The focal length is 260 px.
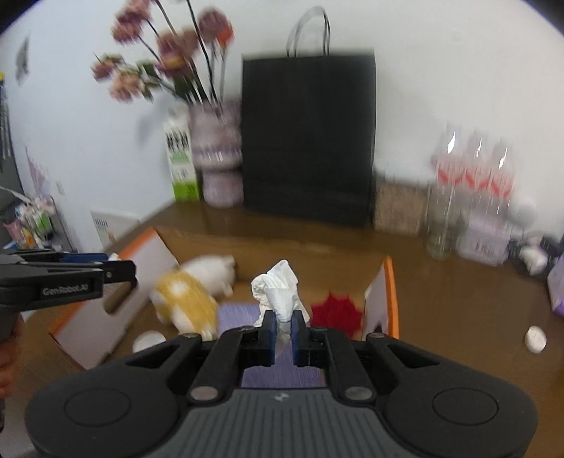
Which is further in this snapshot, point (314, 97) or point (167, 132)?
point (167, 132)

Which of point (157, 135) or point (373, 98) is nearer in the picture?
point (373, 98)

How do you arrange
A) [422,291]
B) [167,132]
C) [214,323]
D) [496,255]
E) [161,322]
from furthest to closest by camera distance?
[167,132], [496,255], [422,291], [161,322], [214,323]

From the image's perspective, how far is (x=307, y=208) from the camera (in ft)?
1.645

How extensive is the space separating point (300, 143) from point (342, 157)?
0.081 meters

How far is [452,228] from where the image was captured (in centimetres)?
39.6

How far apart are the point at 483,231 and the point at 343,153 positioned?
0.293 meters

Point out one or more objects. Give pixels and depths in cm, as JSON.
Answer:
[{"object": "crumpled tissue", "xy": [279, 294], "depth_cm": 13.9}, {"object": "box", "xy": [392, 299], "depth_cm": 23.3}]

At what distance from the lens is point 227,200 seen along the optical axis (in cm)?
58.2

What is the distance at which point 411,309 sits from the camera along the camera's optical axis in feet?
1.032

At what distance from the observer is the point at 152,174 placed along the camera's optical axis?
30.28 inches

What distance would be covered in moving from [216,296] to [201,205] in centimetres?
33.9

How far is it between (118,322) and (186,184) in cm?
42.8

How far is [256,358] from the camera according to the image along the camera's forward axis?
0.292 feet

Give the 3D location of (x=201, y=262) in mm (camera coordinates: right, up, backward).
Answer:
(-105, -11, -328)

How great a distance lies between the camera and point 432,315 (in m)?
0.301

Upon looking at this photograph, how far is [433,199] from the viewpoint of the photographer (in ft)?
1.325

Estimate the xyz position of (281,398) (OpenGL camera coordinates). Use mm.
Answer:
(0, -33, -55)
